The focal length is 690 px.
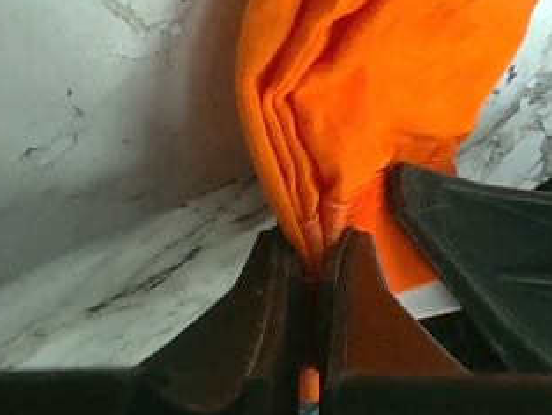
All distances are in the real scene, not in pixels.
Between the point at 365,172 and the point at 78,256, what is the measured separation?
2.56 inches

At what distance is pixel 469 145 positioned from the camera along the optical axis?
25.8 cm

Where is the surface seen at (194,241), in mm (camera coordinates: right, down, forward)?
(-19, 8, 171)

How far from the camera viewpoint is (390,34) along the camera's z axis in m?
0.14

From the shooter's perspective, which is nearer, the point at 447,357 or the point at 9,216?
the point at 447,357

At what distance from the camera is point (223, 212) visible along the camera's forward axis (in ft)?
0.56

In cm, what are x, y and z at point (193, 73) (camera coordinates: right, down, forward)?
(-1.6, -2.6, 13.4)

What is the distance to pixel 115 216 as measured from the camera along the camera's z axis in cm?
14.5

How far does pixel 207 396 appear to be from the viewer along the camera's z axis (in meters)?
0.07

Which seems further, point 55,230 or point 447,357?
point 55,230

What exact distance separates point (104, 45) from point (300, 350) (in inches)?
2.32

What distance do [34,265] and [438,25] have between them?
0.326 ft

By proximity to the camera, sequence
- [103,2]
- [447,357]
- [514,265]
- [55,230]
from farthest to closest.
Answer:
[514,265]
[55,230]
[103,2]
[447,357]

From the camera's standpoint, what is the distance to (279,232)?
138 millimetres

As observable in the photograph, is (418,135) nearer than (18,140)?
No

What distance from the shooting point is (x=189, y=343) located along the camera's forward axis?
0.288 feet

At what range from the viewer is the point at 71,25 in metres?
0.11

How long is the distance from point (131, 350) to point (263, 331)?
10.0cm

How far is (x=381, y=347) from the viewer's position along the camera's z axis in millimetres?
83

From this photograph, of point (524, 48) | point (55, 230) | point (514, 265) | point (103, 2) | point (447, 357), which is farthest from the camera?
point (524, 48)

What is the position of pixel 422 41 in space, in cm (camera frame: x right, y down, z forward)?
(3.3, -3.8, 15.4)

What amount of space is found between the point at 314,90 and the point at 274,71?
1.1 cm

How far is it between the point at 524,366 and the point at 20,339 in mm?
113
